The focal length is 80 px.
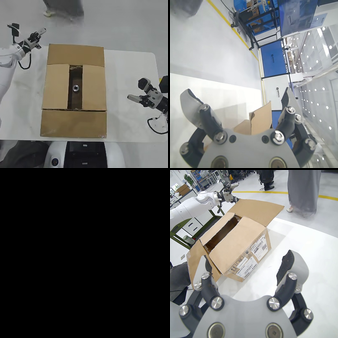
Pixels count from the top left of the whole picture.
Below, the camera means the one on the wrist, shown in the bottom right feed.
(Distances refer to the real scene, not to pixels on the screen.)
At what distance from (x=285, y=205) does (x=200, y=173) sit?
6130 millimetres

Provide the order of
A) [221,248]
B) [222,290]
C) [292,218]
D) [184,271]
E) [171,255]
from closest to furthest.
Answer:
[221,248] < [222,290] < [184,271] < [292,218] < [171,255]

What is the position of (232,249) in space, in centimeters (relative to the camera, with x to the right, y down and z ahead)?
(-8.1, -1.6, 27.5)

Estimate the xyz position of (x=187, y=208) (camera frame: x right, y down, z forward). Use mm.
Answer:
(-395, -269, 385)

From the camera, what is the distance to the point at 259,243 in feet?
0.99

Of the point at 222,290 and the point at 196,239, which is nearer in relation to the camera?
the point at 222,290

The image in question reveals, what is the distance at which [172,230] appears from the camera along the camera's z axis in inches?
24.20

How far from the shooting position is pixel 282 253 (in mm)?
388

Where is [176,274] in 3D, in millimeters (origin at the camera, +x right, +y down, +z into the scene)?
(-620, 163, 538)

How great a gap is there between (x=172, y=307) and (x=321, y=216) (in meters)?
1.82

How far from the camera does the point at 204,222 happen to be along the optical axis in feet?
5.40

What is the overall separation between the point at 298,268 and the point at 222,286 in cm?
43.2

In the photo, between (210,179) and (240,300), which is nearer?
(240,300)

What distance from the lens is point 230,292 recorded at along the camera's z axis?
0.38 meters

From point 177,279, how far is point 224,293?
484 millimetres

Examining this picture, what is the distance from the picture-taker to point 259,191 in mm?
2155

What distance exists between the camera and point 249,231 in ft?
0.95

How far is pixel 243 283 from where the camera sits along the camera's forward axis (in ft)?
1.25

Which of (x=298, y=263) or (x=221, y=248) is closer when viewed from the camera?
(x=298, y=263)

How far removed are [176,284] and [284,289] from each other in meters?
0.84

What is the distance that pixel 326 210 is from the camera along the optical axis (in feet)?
3.69

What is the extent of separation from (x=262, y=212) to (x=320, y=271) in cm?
33.4

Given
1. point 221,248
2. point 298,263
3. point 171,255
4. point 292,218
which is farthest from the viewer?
point 171,255
